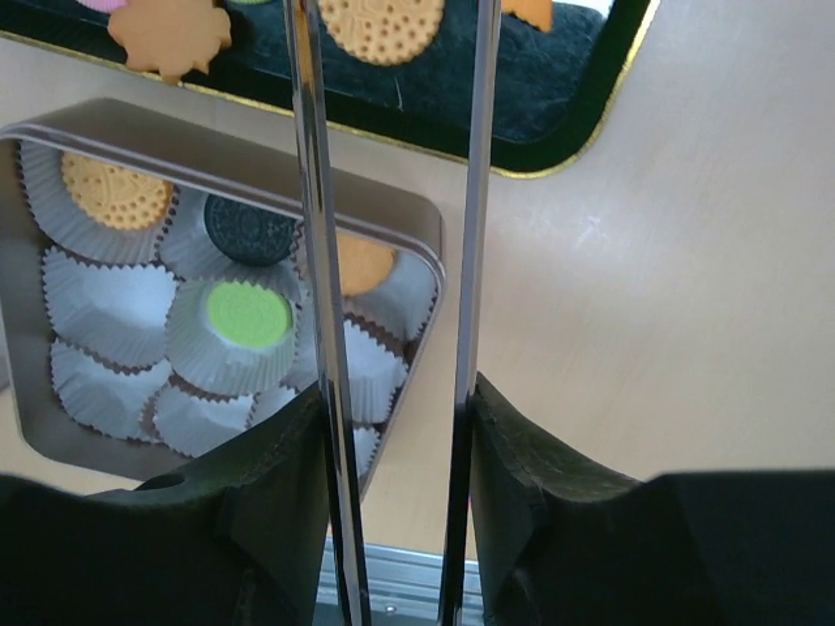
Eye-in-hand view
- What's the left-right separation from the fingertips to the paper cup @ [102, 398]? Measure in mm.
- 183 millimeters to the left.
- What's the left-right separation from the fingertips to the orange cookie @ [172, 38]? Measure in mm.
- 86 millimeters to the left.
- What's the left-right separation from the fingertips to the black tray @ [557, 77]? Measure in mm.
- 64 millimeters to the right.
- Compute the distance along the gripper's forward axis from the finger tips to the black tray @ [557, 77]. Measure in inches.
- Approx. 5.3 inches.
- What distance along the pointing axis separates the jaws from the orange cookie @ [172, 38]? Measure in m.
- Approx. 0.121 meters.
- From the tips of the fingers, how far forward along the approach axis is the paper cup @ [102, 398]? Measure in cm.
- Approx. 7.7 centimeters.
